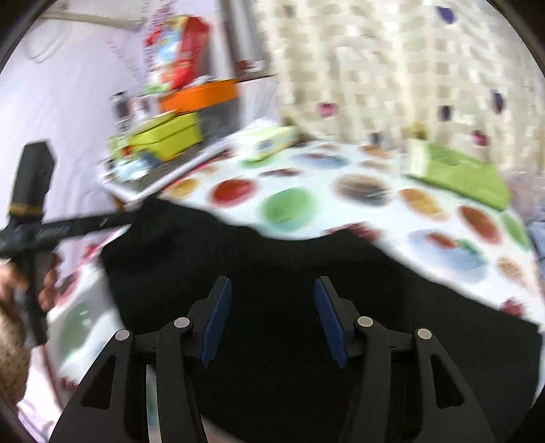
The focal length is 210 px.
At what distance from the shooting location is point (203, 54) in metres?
0.535

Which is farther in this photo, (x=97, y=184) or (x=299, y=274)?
(x=97, y=184)

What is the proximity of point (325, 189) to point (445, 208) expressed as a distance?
0.206 m

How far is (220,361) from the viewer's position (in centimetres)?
14.2

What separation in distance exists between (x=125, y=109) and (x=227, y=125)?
0.647m

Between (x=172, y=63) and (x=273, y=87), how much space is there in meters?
0.350

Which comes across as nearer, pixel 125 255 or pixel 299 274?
pixel 299 274

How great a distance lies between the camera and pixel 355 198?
29.2cm

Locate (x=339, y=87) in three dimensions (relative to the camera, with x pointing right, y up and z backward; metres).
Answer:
(0.166, 0.344, -0.406)

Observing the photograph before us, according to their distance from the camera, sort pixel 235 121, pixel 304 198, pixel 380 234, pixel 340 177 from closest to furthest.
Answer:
pixel 380 234
pixel 304 198
pixel 340 177
pixel 235 121

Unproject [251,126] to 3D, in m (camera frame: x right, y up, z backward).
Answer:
(-0.050, 0.267, -0.501)

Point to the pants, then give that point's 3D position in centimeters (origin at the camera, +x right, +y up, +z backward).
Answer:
(273,259), at (0.2, -3.2, -21.4)

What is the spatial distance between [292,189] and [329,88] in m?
0.356

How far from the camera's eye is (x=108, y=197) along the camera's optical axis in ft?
2.883

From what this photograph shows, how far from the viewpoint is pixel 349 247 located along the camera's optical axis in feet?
0.685

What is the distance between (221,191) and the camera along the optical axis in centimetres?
36.3

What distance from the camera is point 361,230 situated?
241mm

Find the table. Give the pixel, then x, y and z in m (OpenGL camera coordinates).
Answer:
(375, 170), at (0.198, 0.110, -0.353)

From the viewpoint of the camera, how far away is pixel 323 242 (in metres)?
0.221
